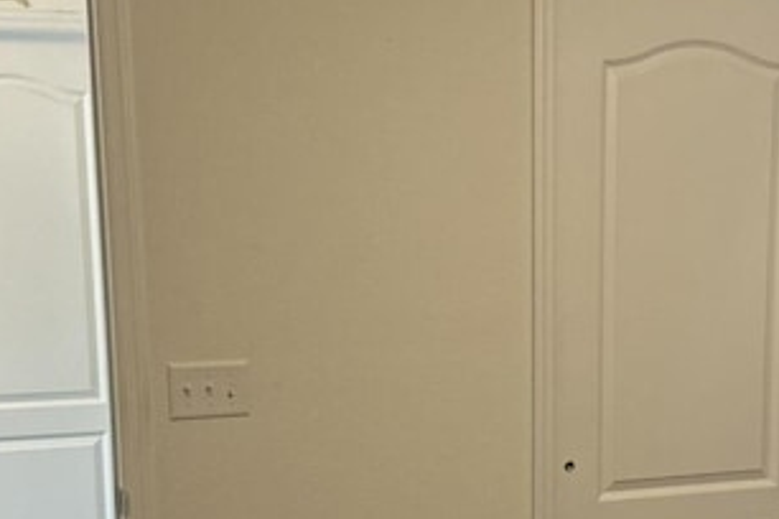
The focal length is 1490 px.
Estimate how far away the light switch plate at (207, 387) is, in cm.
309.6
